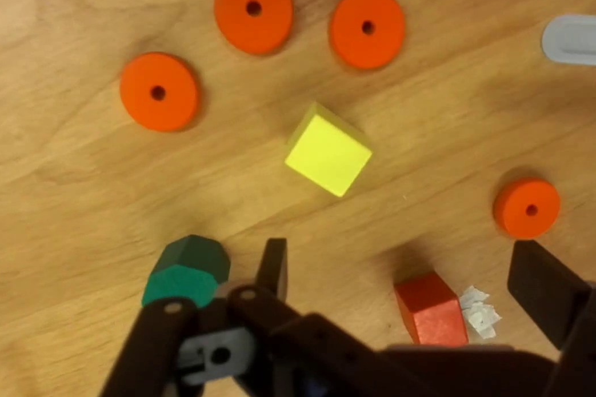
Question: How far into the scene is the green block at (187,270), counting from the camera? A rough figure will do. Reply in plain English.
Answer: Estimated at 20 cm.

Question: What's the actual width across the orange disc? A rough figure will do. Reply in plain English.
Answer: 4 cm

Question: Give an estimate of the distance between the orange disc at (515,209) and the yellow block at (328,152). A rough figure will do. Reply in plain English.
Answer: It comes to 12 cm.

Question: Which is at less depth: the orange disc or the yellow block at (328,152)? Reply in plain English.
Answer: I'd say the yellow block.

